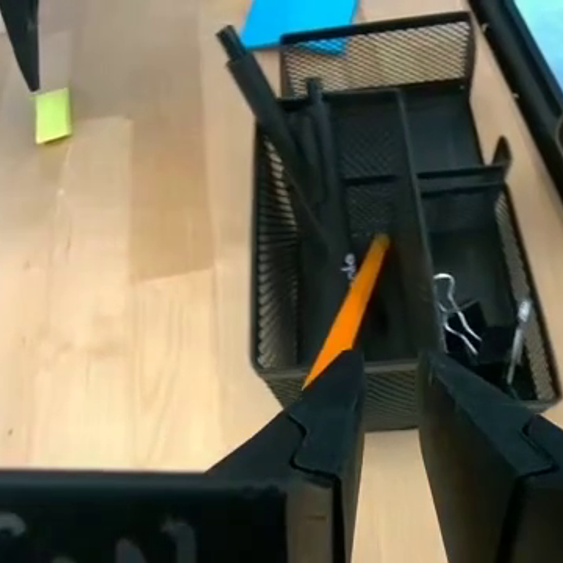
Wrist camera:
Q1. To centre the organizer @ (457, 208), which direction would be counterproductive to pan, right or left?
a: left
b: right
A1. a

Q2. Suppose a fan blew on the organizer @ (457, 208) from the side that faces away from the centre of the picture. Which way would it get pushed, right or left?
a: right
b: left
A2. b

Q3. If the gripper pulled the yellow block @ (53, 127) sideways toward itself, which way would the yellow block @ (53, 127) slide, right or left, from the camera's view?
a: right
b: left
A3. a

